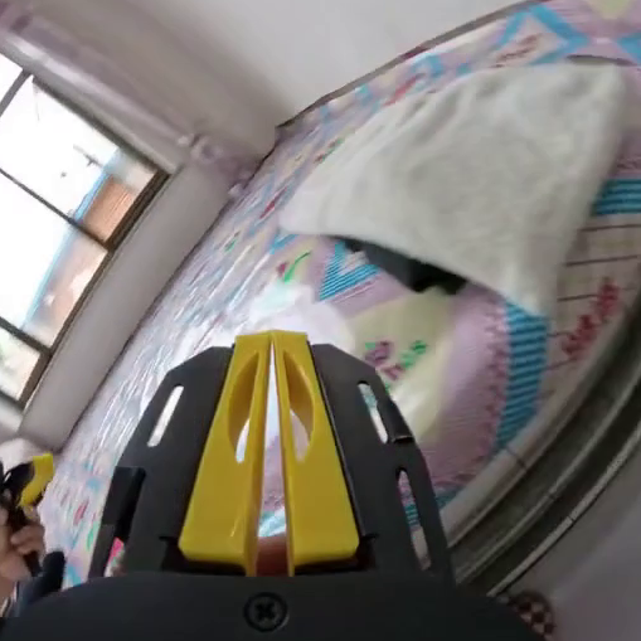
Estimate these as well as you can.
Next, the distance between the spot at pixel (68, 363) and the spot at pixel (100, 377). Answer in cm. No need to be exact. Say it as you would aloud.

Twenty-six centimetres.

Between the spot at pixel (63, 339) and the spot at pixel (76, 385), how far is it in cm? No need to be exact. Say it as you would aloud.

Thirty-eight centimetres.

the spot at pixel (98, 61) further than 300 centimetres from cam

No.

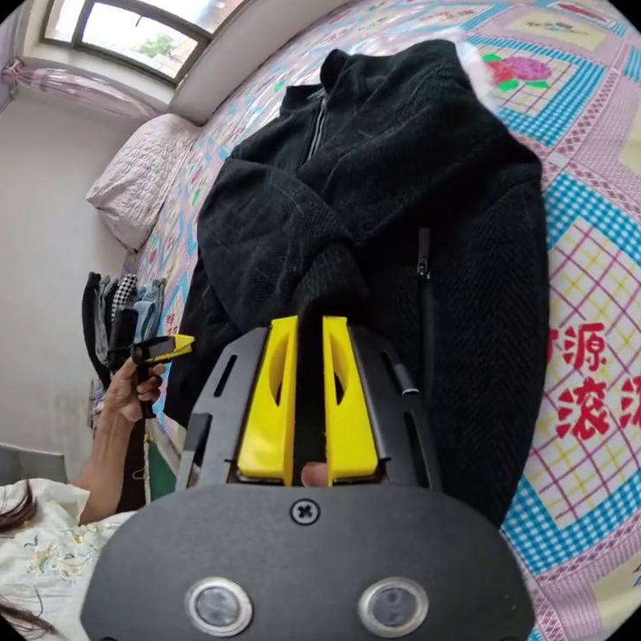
Next, the distance between the spot at pixel (482, 468) and the spot at pixel (447, 343). Answer in cm. No need to be exact. Say it as you would aloud.

Ten centimetres.

Between the spot at pixel (198, 378) and the spot at pixel (485, 258), how far is it in cm? No need to be exact. Say it as you would aloud.

Forty-seven centimetres.

the spot at pixel (482, 468) further than 6.1 centimetres from cam

Yes.

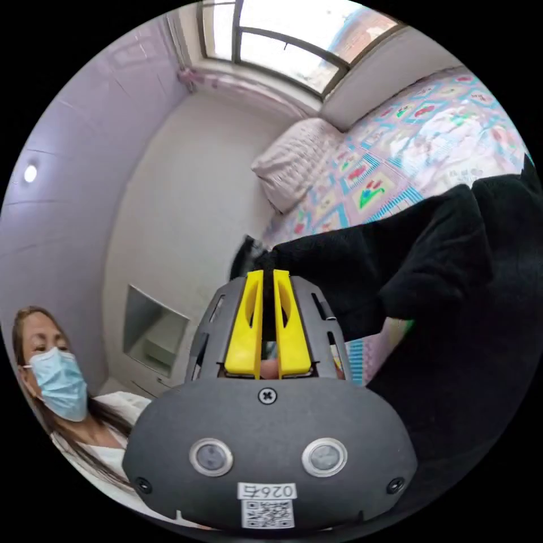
Next, the distance between the spot at pixel (180, 263) and the spot at pixel (298, 166). Answer in cm. No need to be exact. Say it as you would aloud.

Two hundred eight centimetres.

Between the spot at pixel (263, 215) and the spot at pixel (362, 182), how far is it in cm? No need to be exact. Say it as you would aloud.

One hundred sixty centimetres.

the spot at pixel (180, 263) further than 400 centimetres from cam

No.

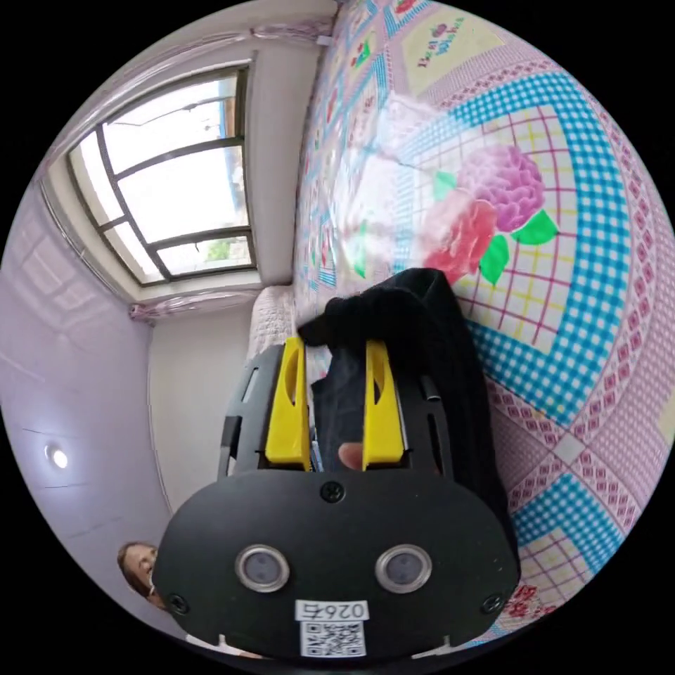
Next, the distance between the spot at pixel (236, 333) and the spot at pixel (500, 272). Answer in cm. No need to be exact. Say it as you would aloud.

Two hundred ninety-two centimetres.

Between the spot at pixel (256, 204) and the spot at pixel (402, 179), how far is it in cm? No need to be exact. Say it as you would aloud.

One hundred seventy-three centimetres.

the spot at pixel (500, 272) further than 5.5 centimetres from cam

Yes.

